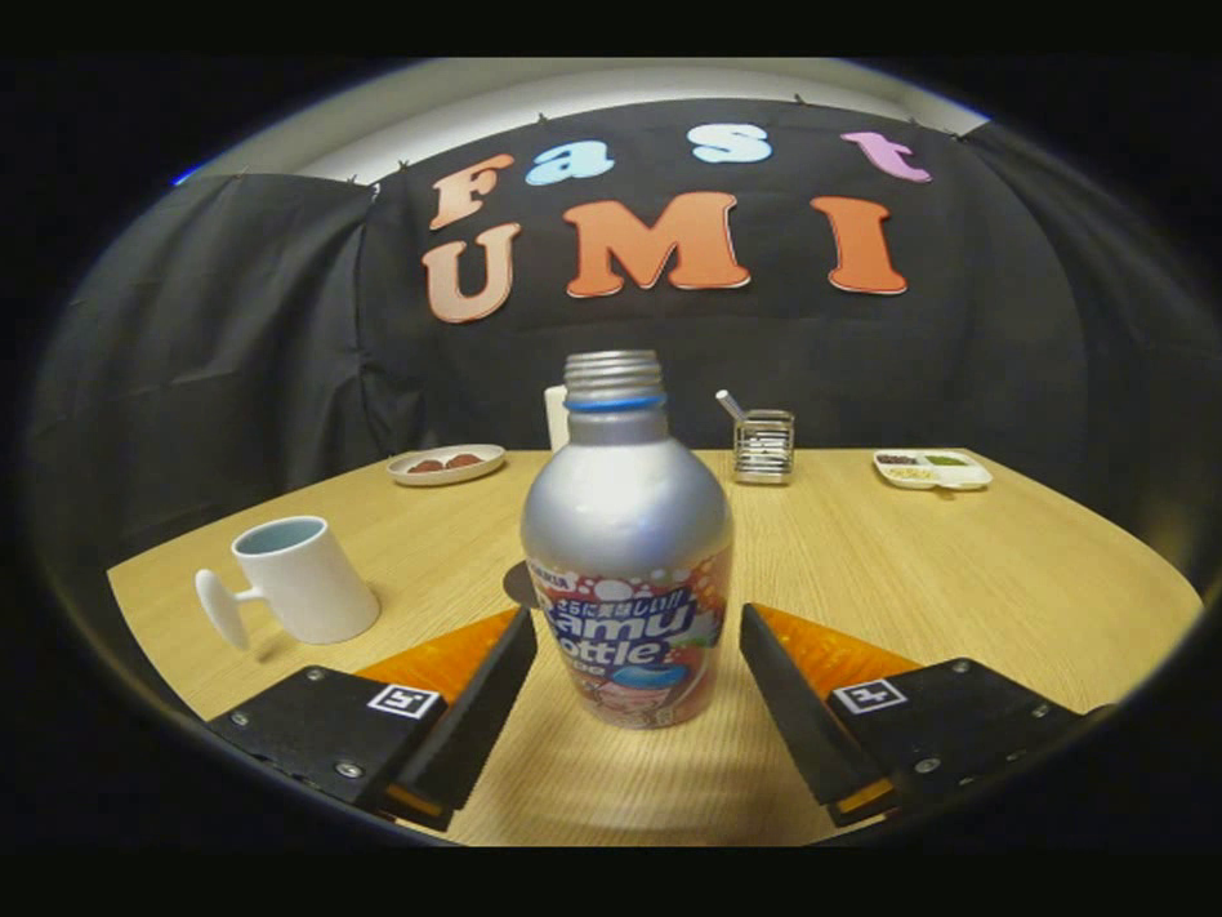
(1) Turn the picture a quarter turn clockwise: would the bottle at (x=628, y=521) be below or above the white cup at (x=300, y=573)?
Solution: below
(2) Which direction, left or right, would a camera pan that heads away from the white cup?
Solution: right
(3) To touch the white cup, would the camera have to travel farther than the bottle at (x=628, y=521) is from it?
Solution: yes
